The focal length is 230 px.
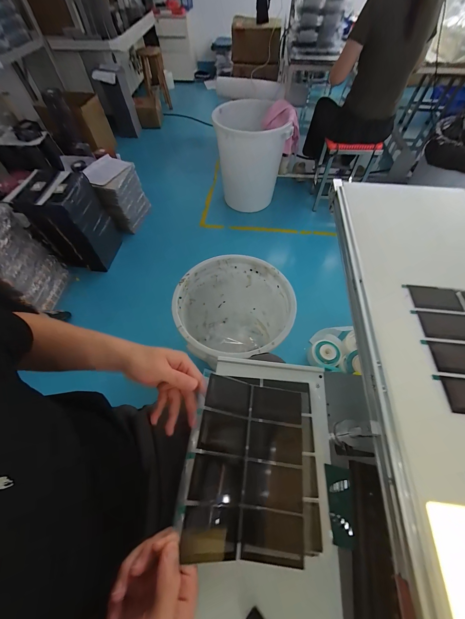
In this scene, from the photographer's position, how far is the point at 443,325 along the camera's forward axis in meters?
0.382

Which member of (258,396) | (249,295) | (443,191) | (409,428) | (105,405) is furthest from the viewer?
(249,295)

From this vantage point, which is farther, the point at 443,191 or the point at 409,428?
the point at 443,191

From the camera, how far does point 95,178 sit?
154.9cm

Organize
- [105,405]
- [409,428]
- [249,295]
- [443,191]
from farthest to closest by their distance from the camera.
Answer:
[249,295] → [443,191] → [105,405] → [409,428]

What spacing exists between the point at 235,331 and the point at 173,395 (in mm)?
913

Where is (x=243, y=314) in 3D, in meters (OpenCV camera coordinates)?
(0.058, 0.028, 1.226)

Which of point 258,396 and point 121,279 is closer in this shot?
point 258,396

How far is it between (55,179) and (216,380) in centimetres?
151.8

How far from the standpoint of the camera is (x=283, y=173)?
6.458 ft

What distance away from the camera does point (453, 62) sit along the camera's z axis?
4.454 feet

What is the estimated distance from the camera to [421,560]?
24.4cm

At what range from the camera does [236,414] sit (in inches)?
14.63

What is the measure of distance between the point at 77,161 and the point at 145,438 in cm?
193.4

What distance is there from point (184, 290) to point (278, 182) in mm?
1655

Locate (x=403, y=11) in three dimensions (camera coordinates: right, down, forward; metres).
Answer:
(0.733, -1.279, 0.971)

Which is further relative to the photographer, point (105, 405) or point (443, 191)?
point (443, 191)

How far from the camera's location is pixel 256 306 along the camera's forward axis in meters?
1.147

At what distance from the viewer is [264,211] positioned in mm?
2020

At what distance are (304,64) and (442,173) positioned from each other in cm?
111.1

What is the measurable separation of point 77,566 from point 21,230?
4.897 feet

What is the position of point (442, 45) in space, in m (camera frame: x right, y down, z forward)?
(1.213, -1.525, 1.311)

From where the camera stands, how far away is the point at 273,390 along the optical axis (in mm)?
409
